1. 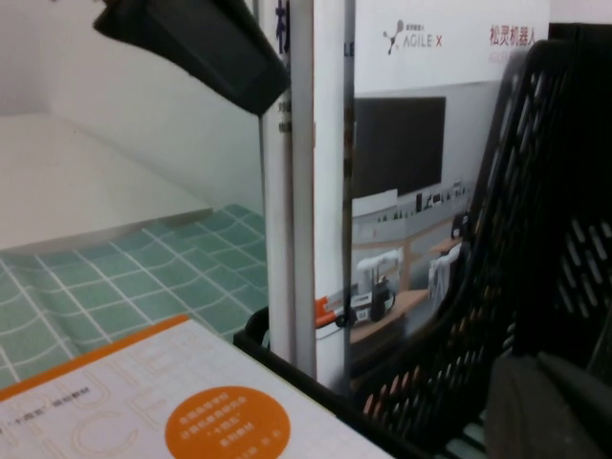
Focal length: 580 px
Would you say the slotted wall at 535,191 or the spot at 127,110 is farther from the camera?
Farther: the spot at 127,110
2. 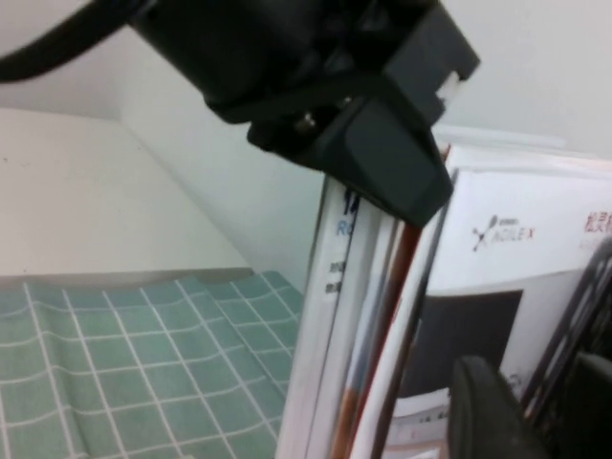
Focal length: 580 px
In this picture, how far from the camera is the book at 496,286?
Roughly 26.4 cm.
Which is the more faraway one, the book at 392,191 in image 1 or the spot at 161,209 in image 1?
That would be the spot at 161,209 in image 1.
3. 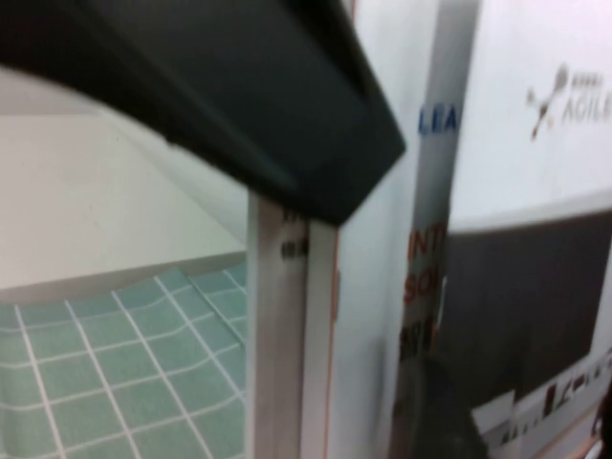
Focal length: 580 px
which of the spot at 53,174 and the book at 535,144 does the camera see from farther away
the spot at 53,174
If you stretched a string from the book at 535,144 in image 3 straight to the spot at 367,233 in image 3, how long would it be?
Around 4.1 cm.
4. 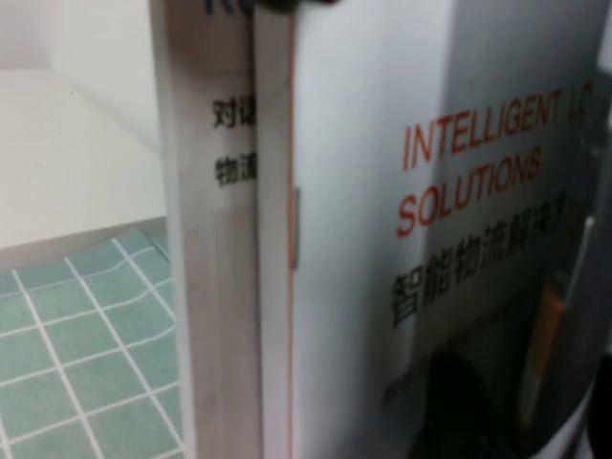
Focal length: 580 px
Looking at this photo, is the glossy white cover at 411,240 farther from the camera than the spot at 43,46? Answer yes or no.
no
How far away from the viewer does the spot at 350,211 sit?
Its depth is about 8.8 cm.
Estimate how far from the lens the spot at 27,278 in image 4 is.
I'd estimate 45.9 cm.
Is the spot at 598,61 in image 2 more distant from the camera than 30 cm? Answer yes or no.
yes
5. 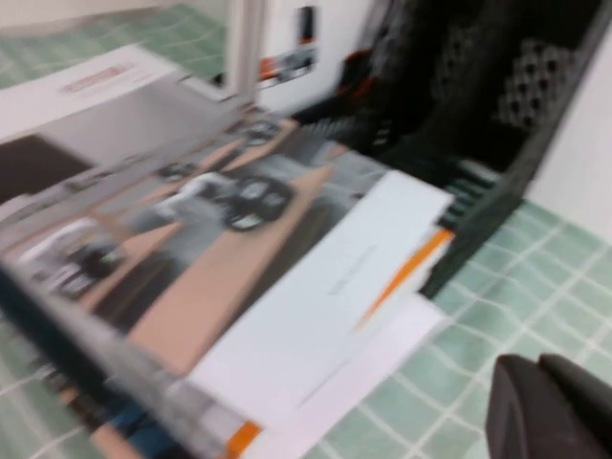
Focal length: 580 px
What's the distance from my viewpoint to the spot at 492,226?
Around 52.7 cm.
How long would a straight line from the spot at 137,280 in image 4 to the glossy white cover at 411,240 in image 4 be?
Estimated: 39.5 cm.
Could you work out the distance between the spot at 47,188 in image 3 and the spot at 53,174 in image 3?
It comes to 6.3 cm.
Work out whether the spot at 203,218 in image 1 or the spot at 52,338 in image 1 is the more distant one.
the spot at 203,218 in image 1
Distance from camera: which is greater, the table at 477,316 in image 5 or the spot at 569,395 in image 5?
It's the table at 477,316 in image 5.
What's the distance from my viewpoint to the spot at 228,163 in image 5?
Roughly 36.5 cm from the viewpoint.
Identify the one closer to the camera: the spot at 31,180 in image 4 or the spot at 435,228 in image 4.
The spot at 435,228 in image 4.
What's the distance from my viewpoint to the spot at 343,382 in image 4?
9.9 cm.
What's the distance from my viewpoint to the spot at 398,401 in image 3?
Close to 14.1 cm.
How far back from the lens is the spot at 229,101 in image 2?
Looks like 18.4 cm.
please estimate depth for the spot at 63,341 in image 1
Looks like 47.1 cm.
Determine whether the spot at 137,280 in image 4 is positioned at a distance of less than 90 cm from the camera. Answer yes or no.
yes
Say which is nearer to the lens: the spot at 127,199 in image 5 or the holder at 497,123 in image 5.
The nearer one is the spot at 127,199 in image 5.
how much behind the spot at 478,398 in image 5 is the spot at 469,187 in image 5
21.5 cm.
